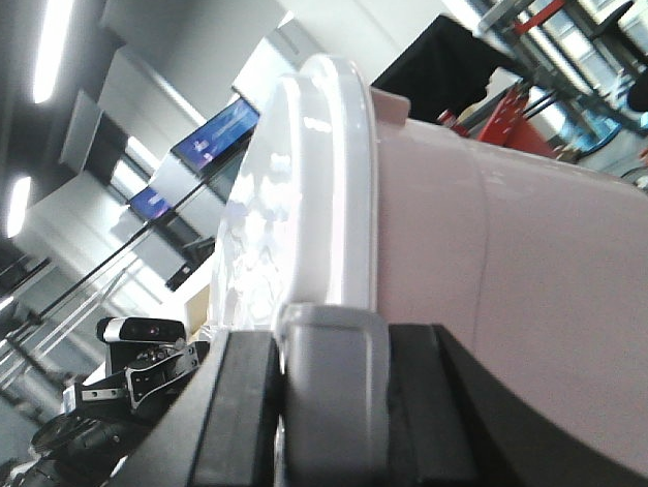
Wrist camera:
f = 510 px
From the spot at <513, 309> to the grey handle at <335, 356> it is 0.06 m.
The distance from the spot at <421, 404> to the spot at <328, 86> is 0.10 m.
The z-distance from the camera to the grey handle at <335, 356> is 0.10 m.
The spot at <421, 404> sits 0.09 m from the camera.
In this image, the depth of the spot at <485, 426> is roughly 0.08 m.
Looking through the camera, the spot at <246, 409> is about 0.08 m away.
